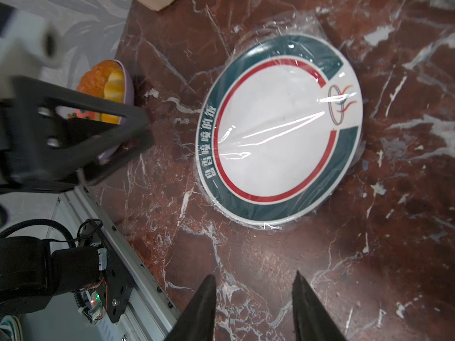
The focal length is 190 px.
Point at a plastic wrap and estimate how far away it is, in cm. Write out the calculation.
Position in the image: (279, 131)
Edges: (199, 181), (352, 69)
Span in the image = sqrt((352 - 199)^2 + (181 - 69)^2) = 190 px
Actual span: about 18.7 cm
Distance from the camera = focal length * actual span / span in the image = 190 * 18.7 / 190 = 18.7 cm
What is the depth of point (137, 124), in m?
0.17
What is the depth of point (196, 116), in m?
0.28
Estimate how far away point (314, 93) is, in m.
0.19
